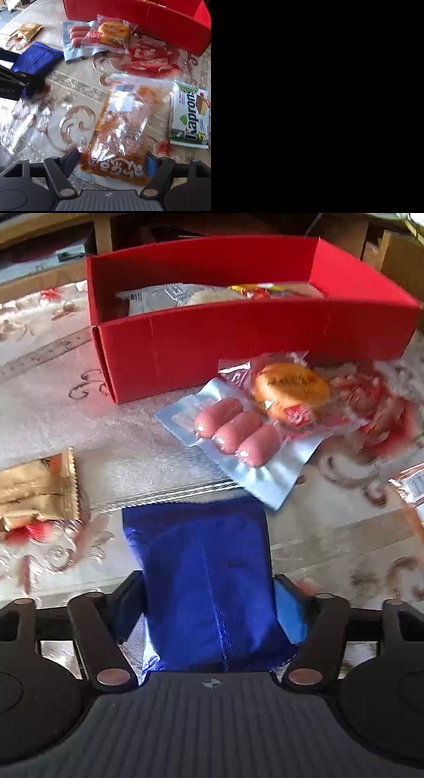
Say whether pixel column 112, row 84 sits closer to the lens than the white-green wafer pack at column 191, row 119 does. Return a boolean. Answer: False
How far is the desk at column 77, row 84 from where the picture was taken (centimetres)? Answer in a sentence. Answer: Seen from the camera, the desk at column 77, row 84 lies at a depth of 19.3 cm.
quick check: pixel column 191, row 37 or pixel column 210, row 54 closer to cam? Answer in a sentence. Answer: Between pixel column 191, row 37 and pixel column 210, row 54, the lens is nearest to pixel column 191, row 37.
Is pixel column 96, row 183 at a shallower depth than pixel column 37, row 120? Return a boolean. Answer: True
Less than 10 cm between the lens and pixel column 195, row 102? Return a boolean. Answer: False
How far from the white-green wafer pack at column 191, row 119 is pixel column 112, row 84 (centimetres)? Answer in a sentence. Answer: A straight line from pixel column 112, row 84 to the white-green wafer pack at column 191, row 119 would be 11.4 cm long.
